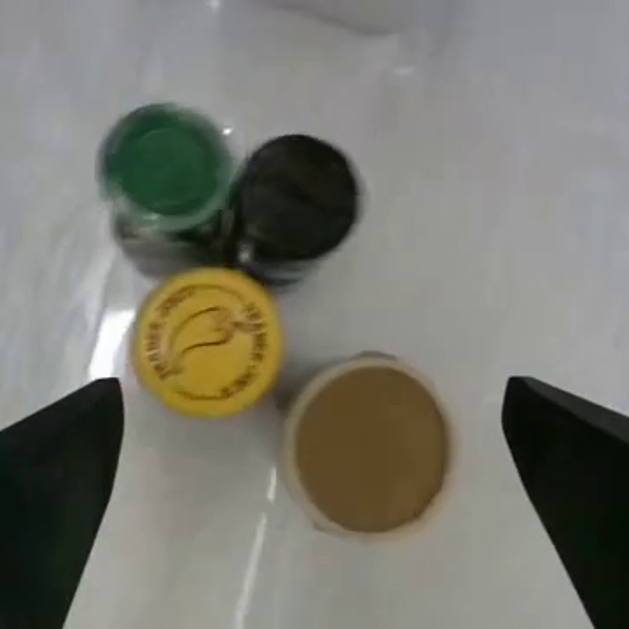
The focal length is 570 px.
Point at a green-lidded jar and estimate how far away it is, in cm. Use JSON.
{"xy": [165, 158], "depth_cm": 18.6}
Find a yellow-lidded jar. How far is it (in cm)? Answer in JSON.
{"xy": [208, 343], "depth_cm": 18.1}
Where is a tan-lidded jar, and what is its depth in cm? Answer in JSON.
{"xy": [367, 428], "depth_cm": 18.2}
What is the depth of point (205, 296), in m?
0.182
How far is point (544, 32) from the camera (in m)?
0.326
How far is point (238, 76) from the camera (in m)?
0.305
